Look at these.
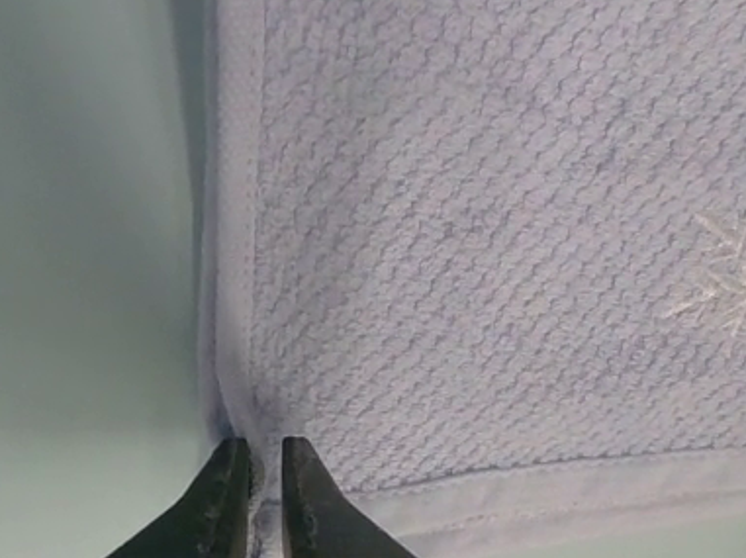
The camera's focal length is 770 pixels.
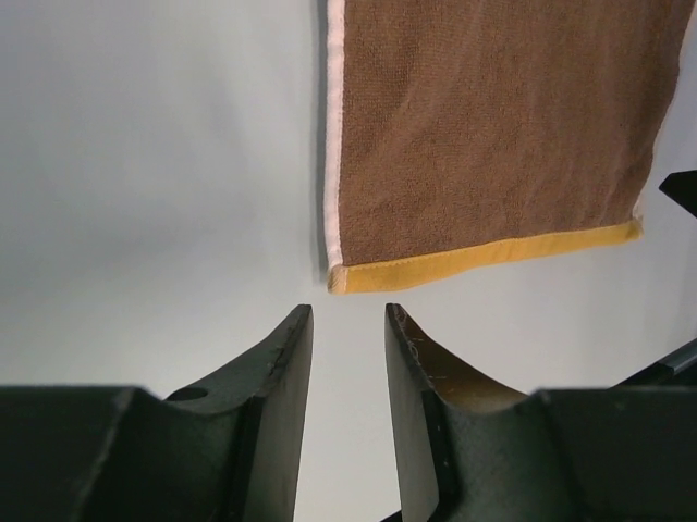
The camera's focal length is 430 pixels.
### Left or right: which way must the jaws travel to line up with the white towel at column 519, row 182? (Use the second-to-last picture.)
right

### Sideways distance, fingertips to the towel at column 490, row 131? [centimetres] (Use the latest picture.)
right 7.4cm

